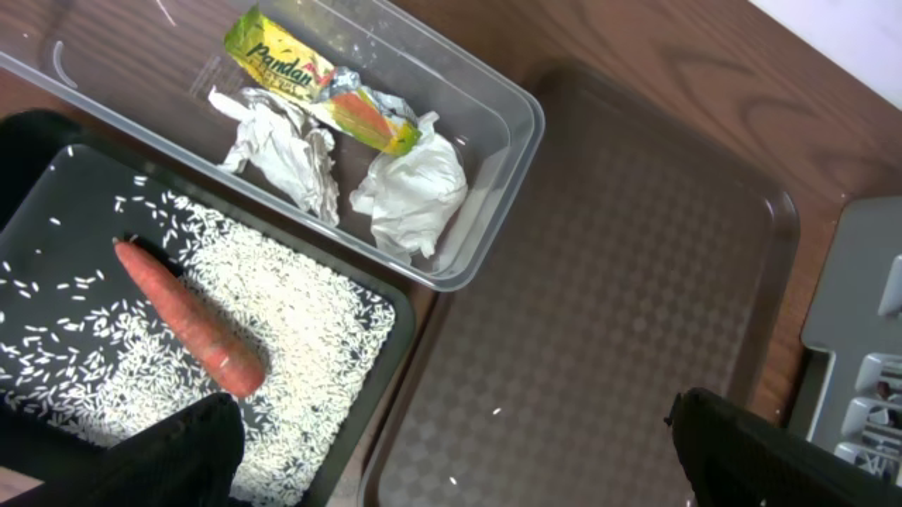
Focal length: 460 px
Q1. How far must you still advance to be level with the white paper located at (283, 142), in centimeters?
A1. 22.7

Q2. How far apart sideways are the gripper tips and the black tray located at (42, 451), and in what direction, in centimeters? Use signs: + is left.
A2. +25.0

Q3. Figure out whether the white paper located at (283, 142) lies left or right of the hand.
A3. left

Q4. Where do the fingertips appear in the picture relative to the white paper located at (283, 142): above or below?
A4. below

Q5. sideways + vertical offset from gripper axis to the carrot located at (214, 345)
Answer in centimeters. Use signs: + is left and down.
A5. +15.3, +10.9

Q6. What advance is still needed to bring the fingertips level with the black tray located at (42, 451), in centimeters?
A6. 12.4

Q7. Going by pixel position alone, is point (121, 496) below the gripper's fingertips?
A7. yes

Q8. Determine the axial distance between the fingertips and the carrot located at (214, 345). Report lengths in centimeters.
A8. 16.5

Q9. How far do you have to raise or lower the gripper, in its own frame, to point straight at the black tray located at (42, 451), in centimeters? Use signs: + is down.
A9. +15.8

